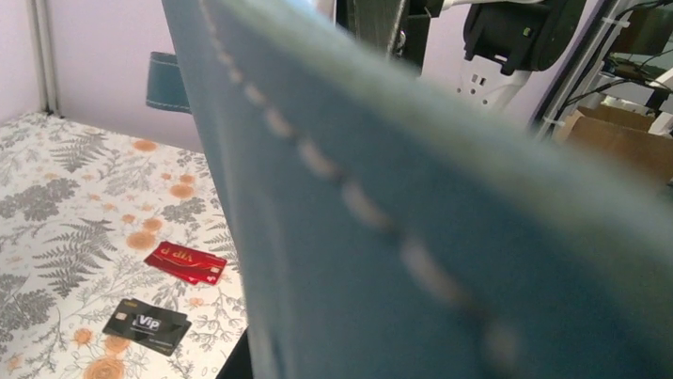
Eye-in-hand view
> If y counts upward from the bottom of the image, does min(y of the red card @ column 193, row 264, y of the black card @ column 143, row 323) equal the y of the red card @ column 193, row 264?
No
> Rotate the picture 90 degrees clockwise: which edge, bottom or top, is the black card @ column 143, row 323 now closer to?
Top
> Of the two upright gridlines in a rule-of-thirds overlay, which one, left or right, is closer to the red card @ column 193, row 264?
Left
